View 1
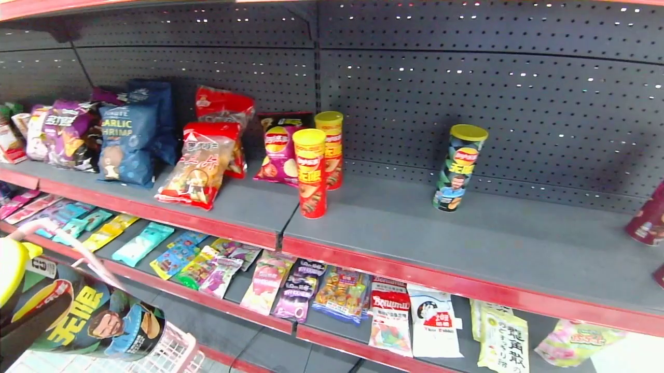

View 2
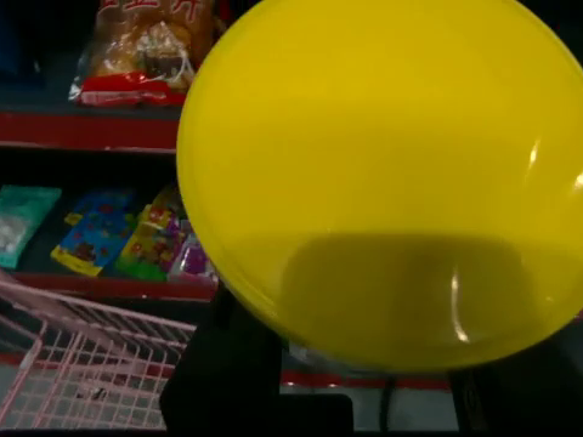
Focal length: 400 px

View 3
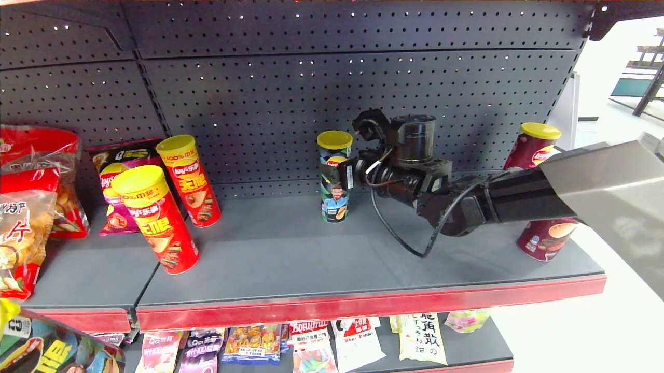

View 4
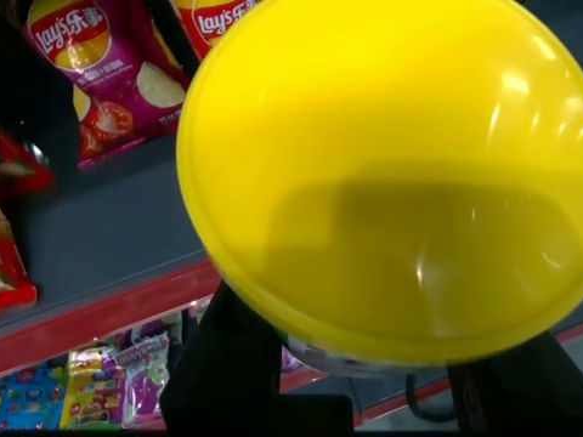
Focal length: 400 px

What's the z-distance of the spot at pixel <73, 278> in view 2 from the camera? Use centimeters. 82.6 centimeters
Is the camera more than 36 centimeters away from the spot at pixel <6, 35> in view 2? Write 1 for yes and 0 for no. 1
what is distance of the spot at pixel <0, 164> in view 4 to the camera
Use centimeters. 45.7 centimeters
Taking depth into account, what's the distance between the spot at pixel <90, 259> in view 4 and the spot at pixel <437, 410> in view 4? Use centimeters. 97.8 centimeters
